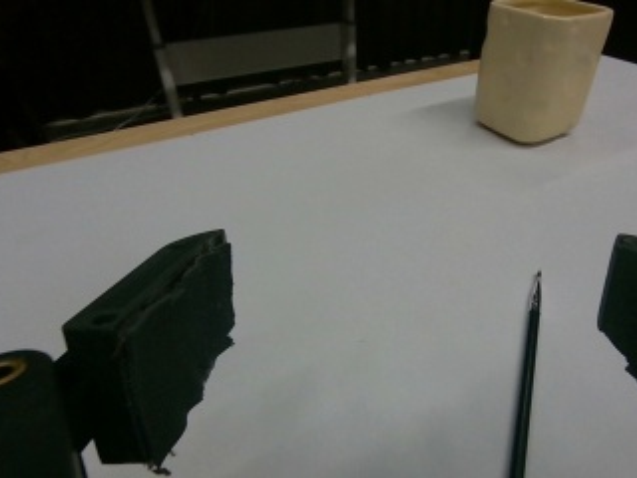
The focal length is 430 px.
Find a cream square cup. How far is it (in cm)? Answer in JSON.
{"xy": [548, 34], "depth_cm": 33.8}
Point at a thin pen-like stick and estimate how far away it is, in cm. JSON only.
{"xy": [530, 353], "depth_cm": 21.3}
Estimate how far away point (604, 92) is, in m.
0.525
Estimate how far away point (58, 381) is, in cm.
5.9
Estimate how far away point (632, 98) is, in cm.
51.0
